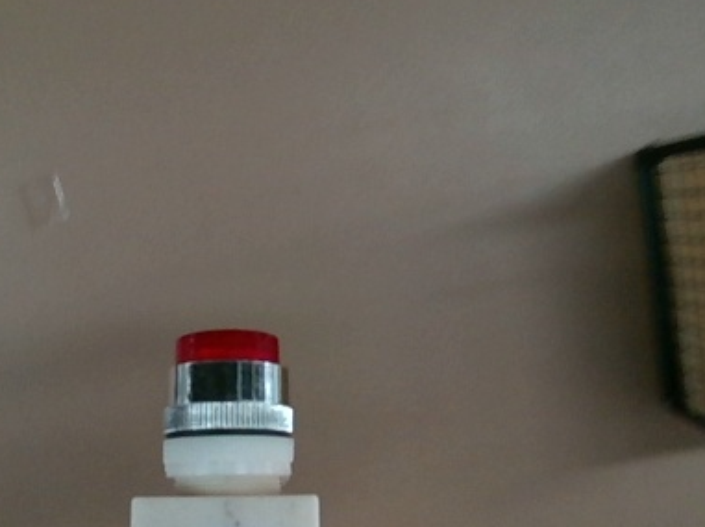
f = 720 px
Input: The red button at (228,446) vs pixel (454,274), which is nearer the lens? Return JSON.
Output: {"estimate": "red button at (228,446)"}
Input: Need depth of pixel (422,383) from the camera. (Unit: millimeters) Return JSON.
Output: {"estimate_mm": 447}
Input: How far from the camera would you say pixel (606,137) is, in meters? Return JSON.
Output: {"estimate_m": 0.444}
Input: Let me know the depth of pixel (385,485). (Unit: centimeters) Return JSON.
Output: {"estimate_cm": 44.9}
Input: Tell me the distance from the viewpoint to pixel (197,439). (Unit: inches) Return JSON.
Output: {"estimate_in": 5.7}
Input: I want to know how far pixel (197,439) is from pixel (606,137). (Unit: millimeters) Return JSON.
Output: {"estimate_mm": 366}
